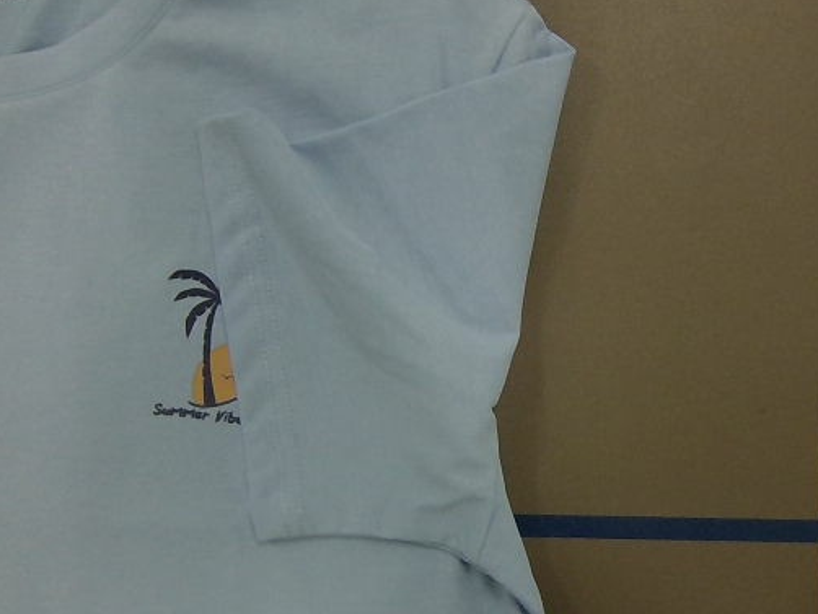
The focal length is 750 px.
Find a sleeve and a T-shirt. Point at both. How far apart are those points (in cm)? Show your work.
Sleeve: at (375, 238), depth ≈ 32.6 cm
T-shirt: at (274, 145), depth ≈ 32.5 cm
Offset across the image ≈ 5.9 cm
Depth offset = 32.6 − 32.5 = 0.1 cm
Total distance = √(offset across the image² + depth offset²) = √(5.9² + 0.1²) = 5.9 cm
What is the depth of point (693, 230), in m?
0.33
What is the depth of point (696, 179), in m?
0.33
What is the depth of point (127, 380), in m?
0.32
